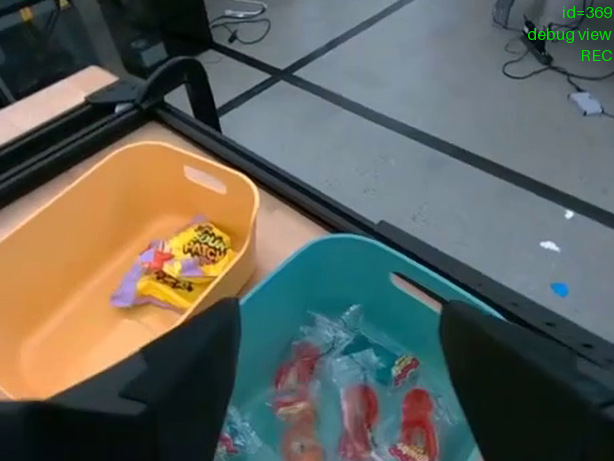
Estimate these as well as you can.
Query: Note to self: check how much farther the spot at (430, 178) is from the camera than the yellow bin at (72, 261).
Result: 132.3 cm
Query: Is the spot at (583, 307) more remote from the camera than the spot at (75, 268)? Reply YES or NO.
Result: YES
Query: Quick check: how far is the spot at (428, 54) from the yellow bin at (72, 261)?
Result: 232.2 cm
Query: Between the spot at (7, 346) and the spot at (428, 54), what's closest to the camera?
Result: the spot at (7, 346)
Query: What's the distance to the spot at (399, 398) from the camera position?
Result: 27.3 cm
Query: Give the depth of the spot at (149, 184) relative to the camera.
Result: 37.4 cm
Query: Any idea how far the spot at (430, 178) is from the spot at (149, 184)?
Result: 143.3 cm
